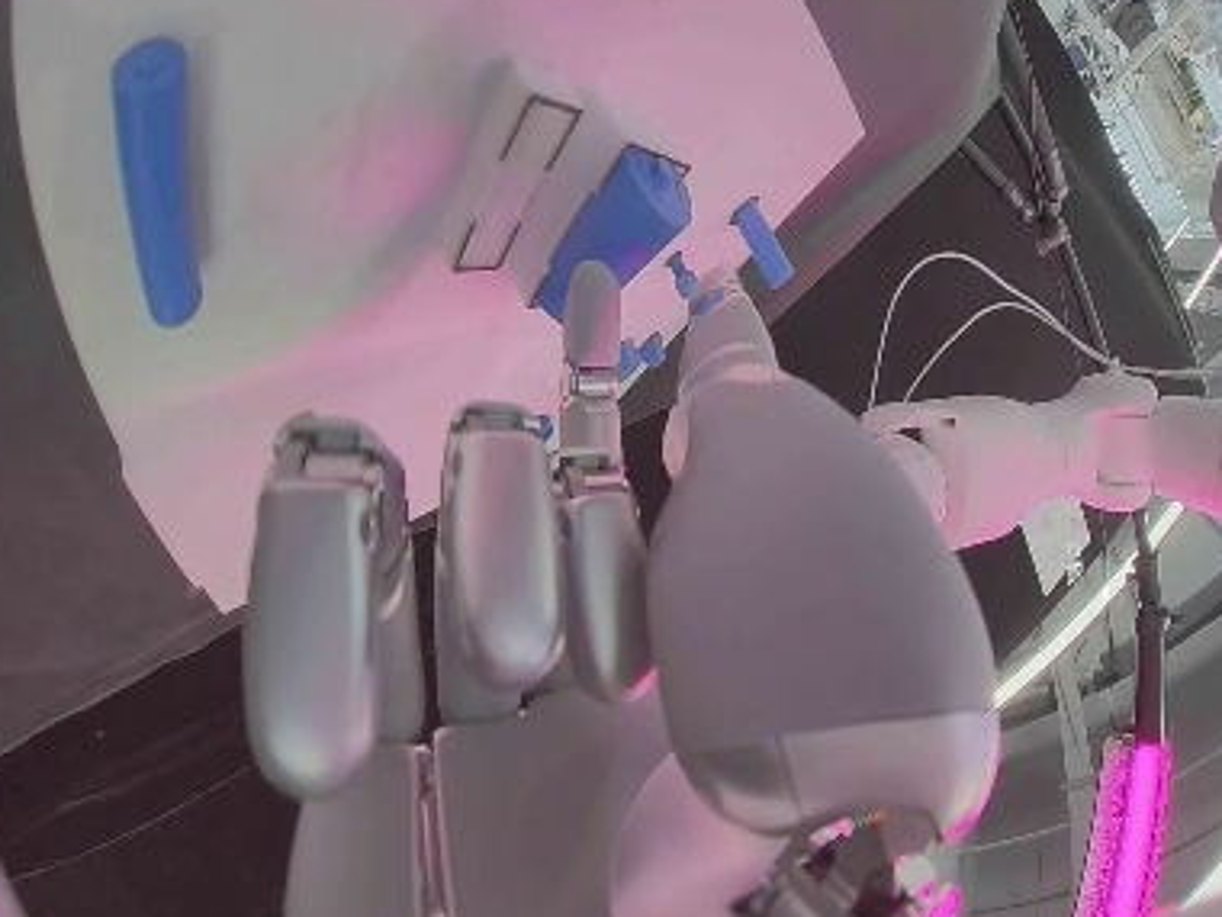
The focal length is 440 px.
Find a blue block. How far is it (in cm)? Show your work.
Position in the image: (619, 223)
Endpoints: (577, 212), (644, 262)
Span in pixels = √((644 − 577)² + (262 − 212)²) = 84 px
Real span ≈ 2.5 cm
Depth = focal length × real span / span in pixels = 440 × 2.5 / 84 = 13.1 cm
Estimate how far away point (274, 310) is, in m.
0.096
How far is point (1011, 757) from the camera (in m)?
1.899
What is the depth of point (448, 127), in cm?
9.5
